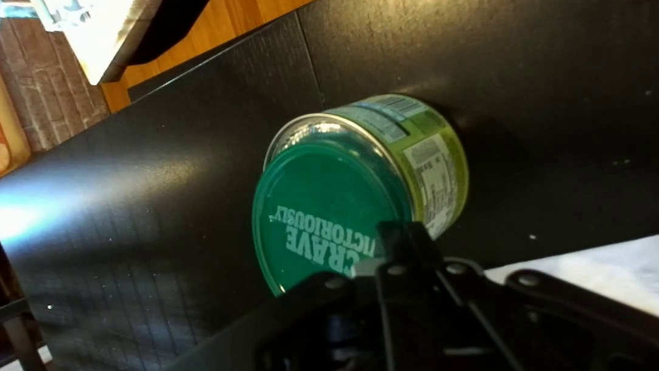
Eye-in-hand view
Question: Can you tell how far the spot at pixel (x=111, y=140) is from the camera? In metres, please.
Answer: 0.465 m

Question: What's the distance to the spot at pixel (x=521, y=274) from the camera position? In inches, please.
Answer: 4.9 in

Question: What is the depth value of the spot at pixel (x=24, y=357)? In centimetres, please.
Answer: 132.3 cm

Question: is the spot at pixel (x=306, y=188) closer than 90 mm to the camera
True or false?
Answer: false

